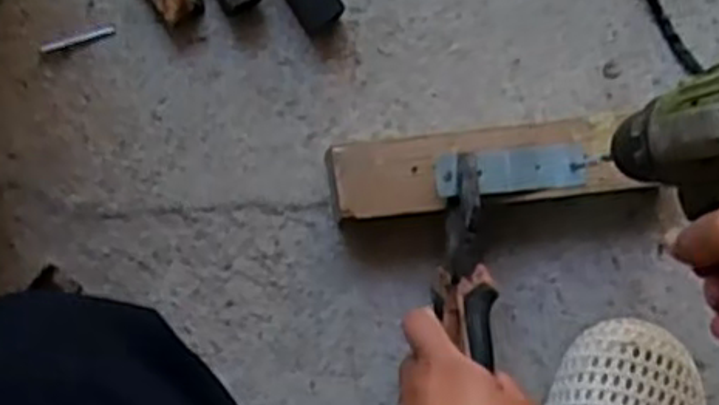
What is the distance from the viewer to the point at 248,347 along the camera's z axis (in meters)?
0.60

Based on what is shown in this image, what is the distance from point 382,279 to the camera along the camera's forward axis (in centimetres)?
61.4

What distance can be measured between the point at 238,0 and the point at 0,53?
0.16 m

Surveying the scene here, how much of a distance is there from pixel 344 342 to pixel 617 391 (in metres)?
0.17

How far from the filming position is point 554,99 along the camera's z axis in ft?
2.10

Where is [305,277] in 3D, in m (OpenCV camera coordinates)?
(-0.036, 0.049, 0.611)

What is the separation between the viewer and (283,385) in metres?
0.61

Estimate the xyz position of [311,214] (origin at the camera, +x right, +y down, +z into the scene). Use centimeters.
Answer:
(-3.2, 0.8, 61.1)

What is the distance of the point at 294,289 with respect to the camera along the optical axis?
61.1 cm

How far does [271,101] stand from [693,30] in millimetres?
287

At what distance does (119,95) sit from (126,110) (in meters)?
0.01

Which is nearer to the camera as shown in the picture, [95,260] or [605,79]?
[95,260]

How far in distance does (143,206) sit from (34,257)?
77mm

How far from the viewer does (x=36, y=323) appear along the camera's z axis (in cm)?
36.7

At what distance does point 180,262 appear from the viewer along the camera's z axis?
1.951ft

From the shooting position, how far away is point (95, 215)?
587 mm

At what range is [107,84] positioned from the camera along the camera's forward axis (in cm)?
58.7

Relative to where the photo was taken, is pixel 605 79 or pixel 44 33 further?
pixel 605 79

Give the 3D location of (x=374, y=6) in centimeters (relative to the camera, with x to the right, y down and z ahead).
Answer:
(1.0, -12.9, 61.8)

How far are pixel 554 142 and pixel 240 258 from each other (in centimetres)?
21.2
